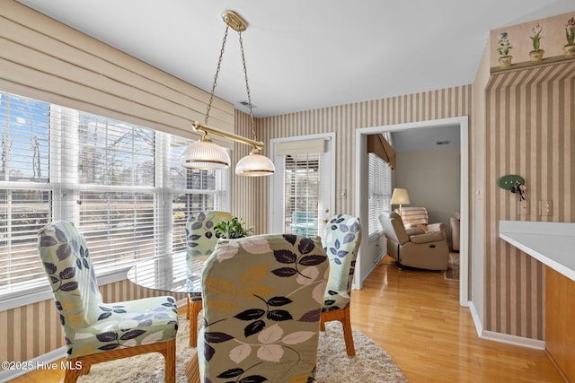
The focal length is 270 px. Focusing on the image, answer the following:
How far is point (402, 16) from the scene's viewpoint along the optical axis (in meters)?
1.92

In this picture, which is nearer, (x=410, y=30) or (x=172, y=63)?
(x=410, y=30)

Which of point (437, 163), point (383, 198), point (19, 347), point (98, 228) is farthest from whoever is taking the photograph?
point (437, 163)

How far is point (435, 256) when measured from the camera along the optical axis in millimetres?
4309

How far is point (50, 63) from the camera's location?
1.95 metres

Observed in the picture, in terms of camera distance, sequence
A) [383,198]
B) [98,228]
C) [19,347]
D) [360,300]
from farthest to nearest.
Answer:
[383,198]
[360,300]
[98,228]
[19,347]

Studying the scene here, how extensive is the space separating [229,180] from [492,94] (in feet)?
10.1

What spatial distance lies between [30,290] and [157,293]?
1.16m

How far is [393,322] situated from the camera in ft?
8.64

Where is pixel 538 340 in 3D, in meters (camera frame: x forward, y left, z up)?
(2.17, -2.06, -1.22)

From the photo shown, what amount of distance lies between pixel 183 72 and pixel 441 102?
9.78ft

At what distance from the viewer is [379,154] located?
470cm

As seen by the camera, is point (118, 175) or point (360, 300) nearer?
point (118, 175)

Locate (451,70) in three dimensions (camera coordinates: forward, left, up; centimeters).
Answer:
(272, -168, 124)

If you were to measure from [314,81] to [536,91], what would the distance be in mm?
1986

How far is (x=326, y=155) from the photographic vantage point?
392 centimetres

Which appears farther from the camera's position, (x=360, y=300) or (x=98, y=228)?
(x=360, y=300)

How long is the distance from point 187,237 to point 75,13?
6.44 feet

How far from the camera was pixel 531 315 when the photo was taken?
2.20 metres

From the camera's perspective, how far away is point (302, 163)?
13.4 feet

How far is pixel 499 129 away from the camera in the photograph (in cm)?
230

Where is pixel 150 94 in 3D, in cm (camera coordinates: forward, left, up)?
(268, 138, 98)

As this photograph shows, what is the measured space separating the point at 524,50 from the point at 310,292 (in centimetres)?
244
